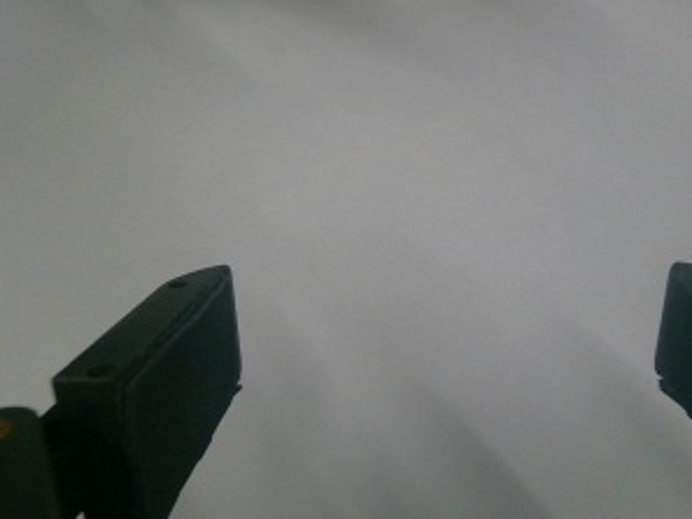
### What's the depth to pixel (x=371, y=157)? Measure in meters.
0.201

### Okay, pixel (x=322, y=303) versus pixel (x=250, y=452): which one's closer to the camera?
pixel (x=250, y=452)

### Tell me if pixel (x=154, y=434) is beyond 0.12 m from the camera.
no

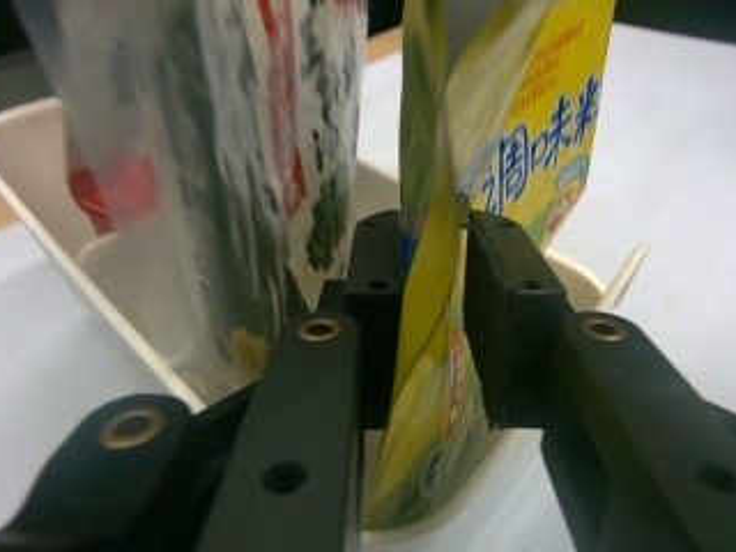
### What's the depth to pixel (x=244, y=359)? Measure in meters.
0.110

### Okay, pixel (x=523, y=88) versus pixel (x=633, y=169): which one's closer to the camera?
pixel (x=523, y=88)

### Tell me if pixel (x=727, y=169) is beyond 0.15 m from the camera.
yes

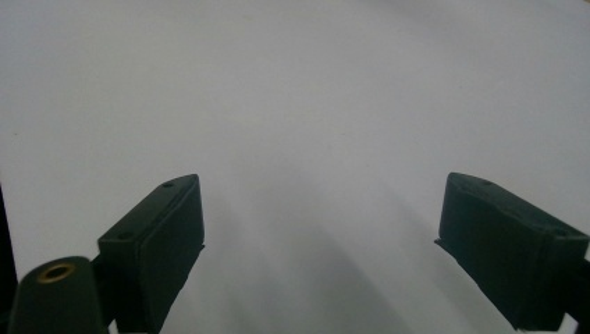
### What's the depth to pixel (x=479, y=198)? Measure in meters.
0.077

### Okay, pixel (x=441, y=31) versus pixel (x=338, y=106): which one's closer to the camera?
pixel (x=338, y=106)

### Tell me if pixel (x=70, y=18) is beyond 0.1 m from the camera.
yes

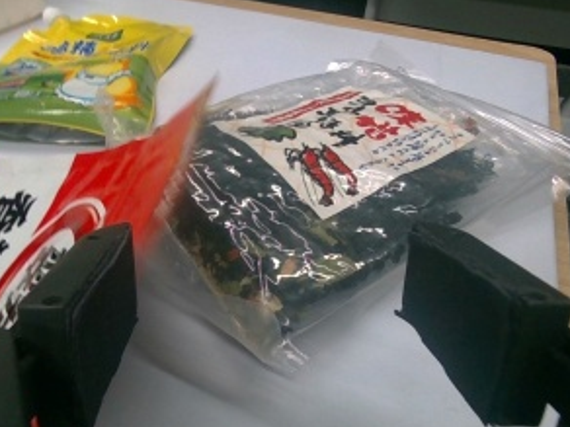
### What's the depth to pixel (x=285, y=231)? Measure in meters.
0.192

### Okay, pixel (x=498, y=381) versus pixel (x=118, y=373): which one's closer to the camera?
pixel (x=498, y=381)

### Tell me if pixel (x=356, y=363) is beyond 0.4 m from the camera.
no

